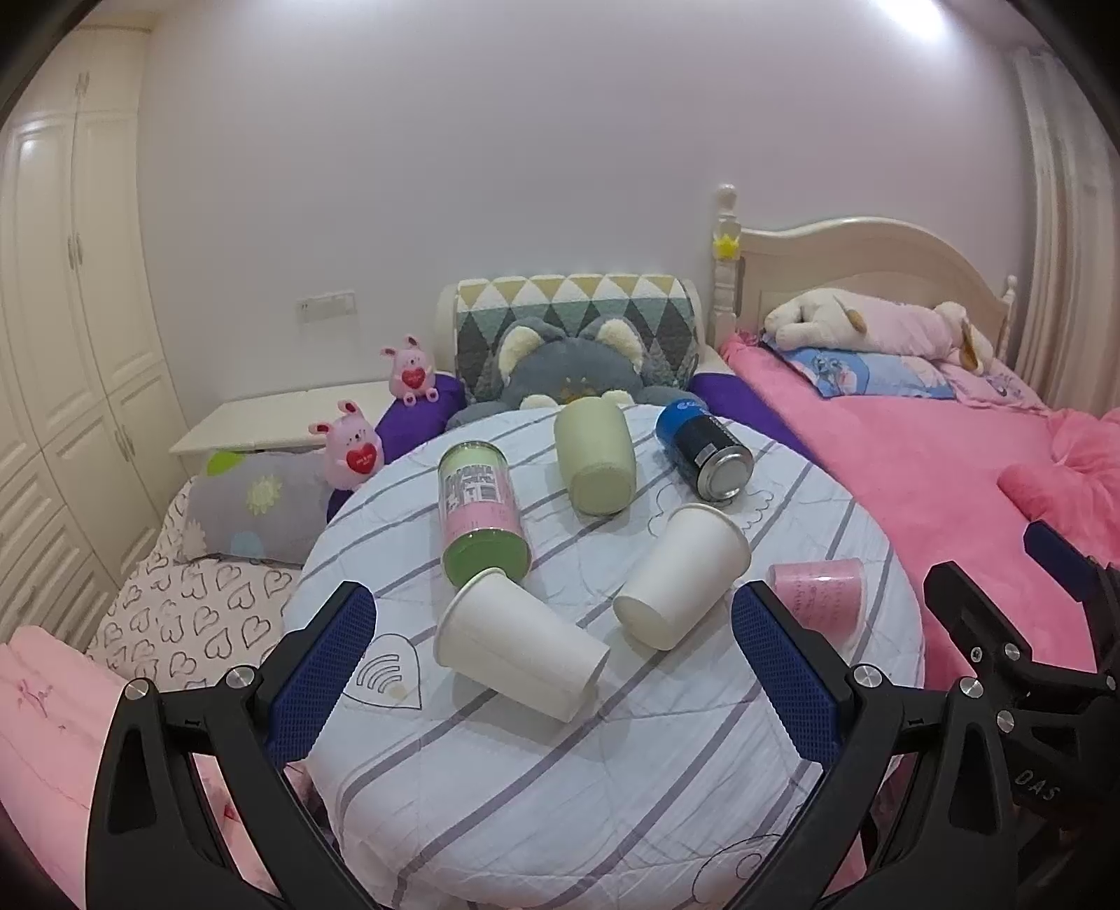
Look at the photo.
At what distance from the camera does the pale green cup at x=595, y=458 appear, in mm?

about 372 millimeters

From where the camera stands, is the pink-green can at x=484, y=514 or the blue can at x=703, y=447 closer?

the pink-green can

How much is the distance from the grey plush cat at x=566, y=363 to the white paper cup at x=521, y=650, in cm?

about 84.7 centimeters

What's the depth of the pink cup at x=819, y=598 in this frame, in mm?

about 225 millimeters

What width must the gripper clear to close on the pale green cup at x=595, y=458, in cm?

about 7.0 centimeters

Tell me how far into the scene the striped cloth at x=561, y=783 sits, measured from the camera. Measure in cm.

about 18.7 centimeters

